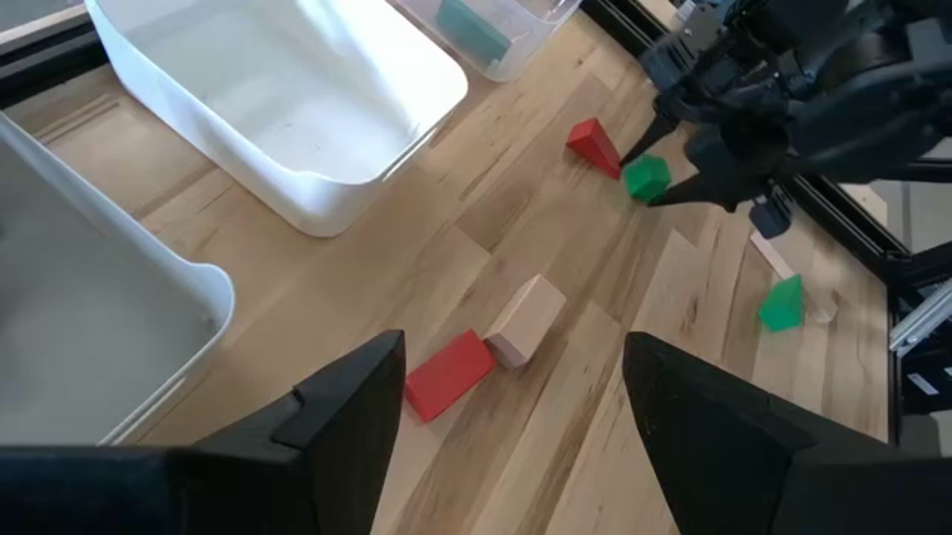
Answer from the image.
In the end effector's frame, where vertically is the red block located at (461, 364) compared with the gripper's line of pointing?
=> 10.9 cm down
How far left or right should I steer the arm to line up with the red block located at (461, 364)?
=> 2.2 cm to the left
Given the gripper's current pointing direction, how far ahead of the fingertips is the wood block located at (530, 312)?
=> 20.9 cm
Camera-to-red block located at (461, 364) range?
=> 31.4 cm
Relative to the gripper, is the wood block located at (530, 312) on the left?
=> No
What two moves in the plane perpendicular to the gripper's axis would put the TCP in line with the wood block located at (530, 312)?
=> 2.4 cm to the right / 8.5 cm down
